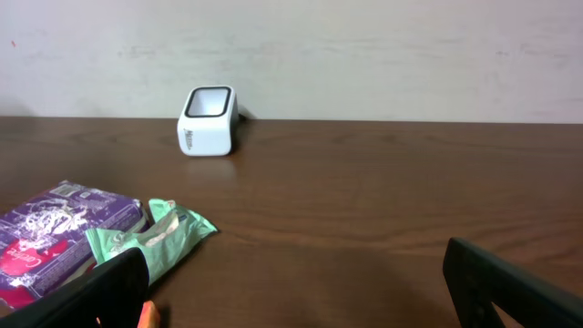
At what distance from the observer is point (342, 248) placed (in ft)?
1.044

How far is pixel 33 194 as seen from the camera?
0.428 meters

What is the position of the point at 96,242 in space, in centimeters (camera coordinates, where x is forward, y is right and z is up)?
(26.9, -17.7, -7.3)

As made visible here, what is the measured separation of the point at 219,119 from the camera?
1.547ft

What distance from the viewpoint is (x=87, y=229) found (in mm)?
278

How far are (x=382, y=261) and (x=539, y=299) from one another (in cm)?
25.4

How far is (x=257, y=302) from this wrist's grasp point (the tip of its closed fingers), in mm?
198

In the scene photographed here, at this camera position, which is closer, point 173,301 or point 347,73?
point 173,301

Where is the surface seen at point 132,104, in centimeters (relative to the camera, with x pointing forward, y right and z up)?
(65.2, -34.6, 13.0)

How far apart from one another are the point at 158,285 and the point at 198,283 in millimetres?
39

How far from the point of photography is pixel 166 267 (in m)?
0.282

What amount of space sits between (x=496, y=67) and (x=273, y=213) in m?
0.471

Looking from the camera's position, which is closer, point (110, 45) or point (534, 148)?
point (534, 148)

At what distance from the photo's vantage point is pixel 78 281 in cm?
7.2

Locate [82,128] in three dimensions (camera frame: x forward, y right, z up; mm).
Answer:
(635, -447, 75)

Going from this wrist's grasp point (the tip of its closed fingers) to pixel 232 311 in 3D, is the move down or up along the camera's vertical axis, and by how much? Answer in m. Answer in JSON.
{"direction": "down", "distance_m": 0.097}

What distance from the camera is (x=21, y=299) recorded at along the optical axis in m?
0.242

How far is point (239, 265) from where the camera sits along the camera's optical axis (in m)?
0.304

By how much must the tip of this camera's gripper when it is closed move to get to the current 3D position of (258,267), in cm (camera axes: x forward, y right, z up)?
(20.6, -3.1, -7.2)

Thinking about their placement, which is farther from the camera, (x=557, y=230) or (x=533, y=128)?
(x=533, y=128)

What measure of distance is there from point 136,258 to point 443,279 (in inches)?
11.10

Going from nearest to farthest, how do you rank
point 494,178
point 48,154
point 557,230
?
point 557,230 < point 494,178 < point 48,154

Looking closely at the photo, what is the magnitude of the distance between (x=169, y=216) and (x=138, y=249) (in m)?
0.225

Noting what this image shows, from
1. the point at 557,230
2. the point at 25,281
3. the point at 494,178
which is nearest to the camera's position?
the point at 25,281

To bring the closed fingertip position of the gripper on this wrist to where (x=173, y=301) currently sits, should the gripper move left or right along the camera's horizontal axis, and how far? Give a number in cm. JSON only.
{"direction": "left", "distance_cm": 10.7}

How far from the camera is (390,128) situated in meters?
0.564

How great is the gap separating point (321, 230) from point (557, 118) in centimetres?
53.1
